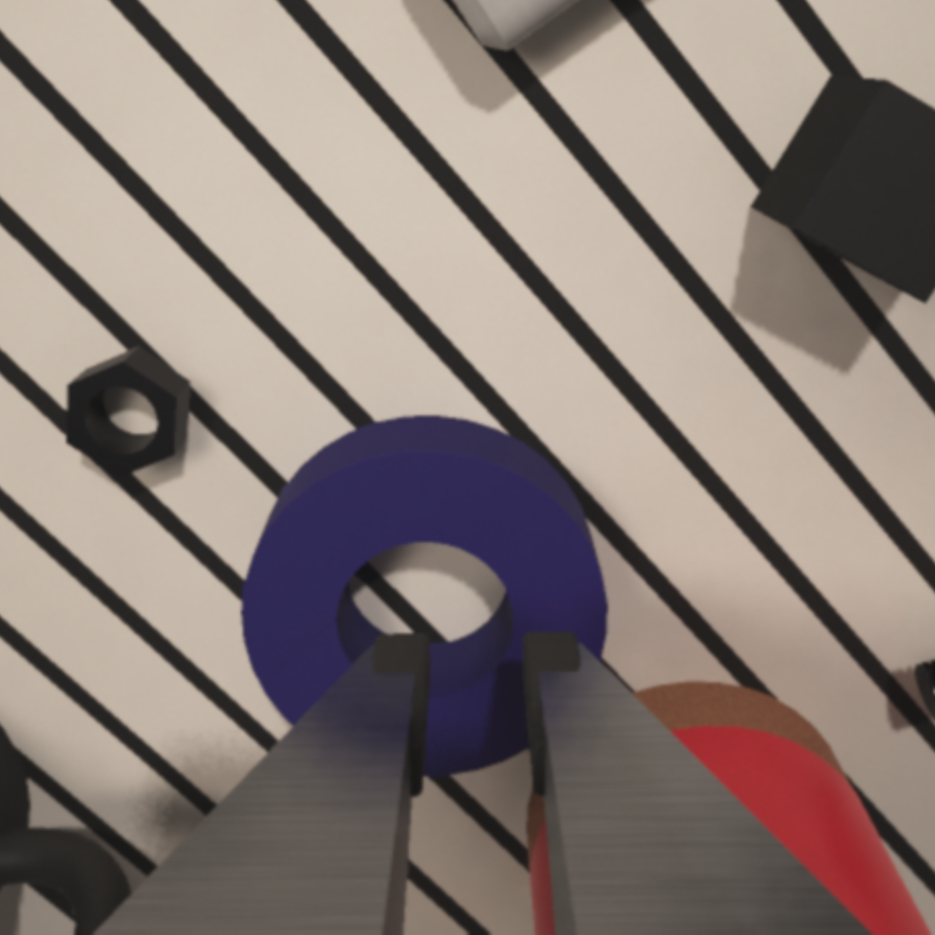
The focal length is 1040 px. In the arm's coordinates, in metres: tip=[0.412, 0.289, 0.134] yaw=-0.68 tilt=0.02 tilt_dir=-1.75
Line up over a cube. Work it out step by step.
Cube: at (886, 181)
Spot straight below the gripper: (472, 529)
Error right in the image: about 0.064 m
Error up in the image: about 0.069 m
Image right, in the arm's axes = (cos(yaw), sin(yaw)) = (cos(-0.68), sin(-0.68)) = (0.778, -0.629)
Image up, in the arm's axes = (-sin(yaw), cos(yaw)) = (0.629, 0.778)
Move = error right * image right + error up * image up = 0.064 * (0.778, -0.629) + 0.069 * (0.629, 0.778) = (0.093, 0.013) m
New position = tip + move = (0.412, 0.289) + (0.093, 0.013) = (0.505, 0.302) m
Distance to move = sqrt(0.093^2 + 0.013^2) = 0.094 m
Lined up to begin with (within 0.02 m)? 0.094 >= 0.02, so no
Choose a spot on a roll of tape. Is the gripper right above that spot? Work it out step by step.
Roll of tape: at (407, 502)
Spot straight below the gripper: (472, 529)
Error right in the image: about -0.011 m
Error up in the image: about 0.014 m
Image right, in the arm's axes = (cos(yaw), sin(yaw)) = (cos(-0.68), sin(-0.68)) = (0.778, -0.629)
Image up, in the arm's axes = (-sin(yaw), cos(yaw)) = (0.629, 0.778)
Move = error right * image right + error up * image up = -0.011 * (0.778, -0.629) + 0.014 * (0.629, 0.778) = (0.000, 0.018) m
New position = tip + move = (0.412, 0.289) + (0.000, 0.018) = (0.412, 0.307) m
Distance to move = sqrt(0.000^2 + 0.018^2) = 0.018 m
Lined up (within 0.02 m)? 0.018 < 0.02, so yes
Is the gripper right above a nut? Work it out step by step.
Nut: at (109, 436)
Spot straight below the gripper: (472, 529)
Error right in the image: about -0.067 m
Error up in the image: about 0.022 m
Image right, in the arm's axes = (cos(yaw), sin(yaw)) = (cos(-0.68), sin(-0.68)) = (0.778, -0.629)
Image up, in the arm's axes = (-sin(yaw), cos(yaw)) = (0.629, 0.778)
Move = error right * image right + error up * image up = -0.067 * (0.778, -0.629) + 0.022 * (0.629, 0.778) = (-0.038, 0.059) m
New position = tip + move = (0.412, 0.289) + (-0.038, 0.059) = (0.374, 0.348) m
Distance to move = sqrt((-0.038)^2 + 0.059^2) = 0.070 m
Lined up (within 0.02 m)? 0.070 >= 0.02, so no
